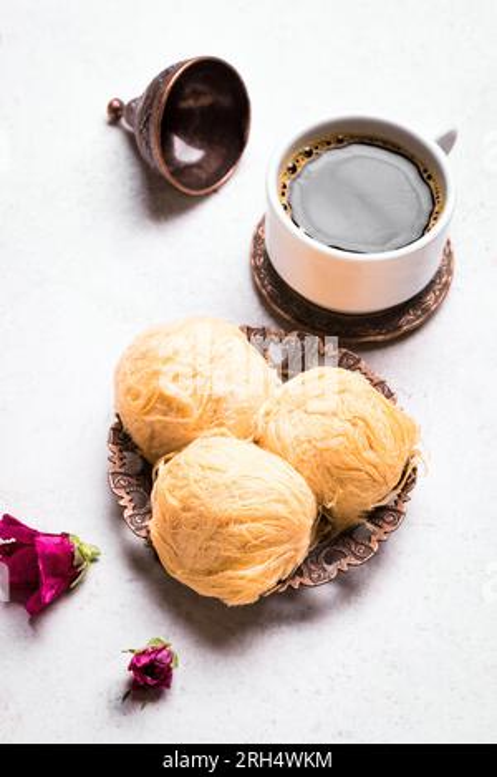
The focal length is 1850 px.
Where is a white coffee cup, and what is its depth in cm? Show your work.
Pixel: (350, 267)
Endpoints: (313, 302), (418, 135)
Span in pixels = √((418 - 313)² + (302 - 135)²) = 197 px
Actual span ≈ 7.0 cm
Depth = focal length × actual span / span in pixels = 1850 × 7.0 / 197 = 65.7 cm
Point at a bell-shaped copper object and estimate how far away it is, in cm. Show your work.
Pixel: (191, 123)
Endpoints: (184, 193), (197, 57)
Span in pixels = √((197 - 184)² + (193 - 57)²) = 137 px
Actual span ≈ 5.3 cm
Depth = focal length × actual span / span in pixels = 1850 × 5.3 / 137 = 71.6 cm
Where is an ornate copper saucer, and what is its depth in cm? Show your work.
Pixel: (320, 555)
Endpoints: (111, 459), (403, 516)
Span in pixels = √((403 - 111)² + (516 - 459)²) = 298 px
Actual span ≈ 10.1 cm
Depth = focal length × actual span / span in pixels = 1850 × 10.1 / 298 = 62.7 cm
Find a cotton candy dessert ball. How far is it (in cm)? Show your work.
Pixel: (231, 519)
Endpoints: (158, 464), (297, 565)
Span in pixels = √((297 - 158)² + (565 - 464)²) = 172 px
Actual span ≈ 5.6 cm
Depth = focal length × actual span / span in pixels = 1850 × 5.6 / 172 = 60.2 cm
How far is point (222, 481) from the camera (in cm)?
60.7
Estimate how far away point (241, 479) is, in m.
0.61
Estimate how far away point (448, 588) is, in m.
0.65
